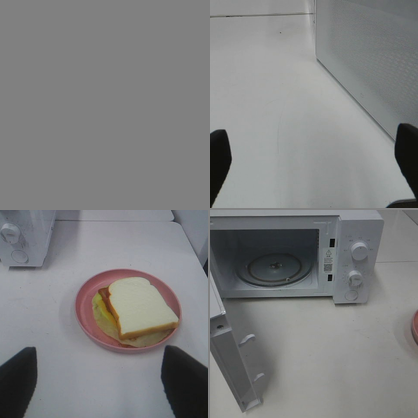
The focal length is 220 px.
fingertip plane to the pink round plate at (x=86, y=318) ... 297 millimetres.
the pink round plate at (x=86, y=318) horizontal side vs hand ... Left.
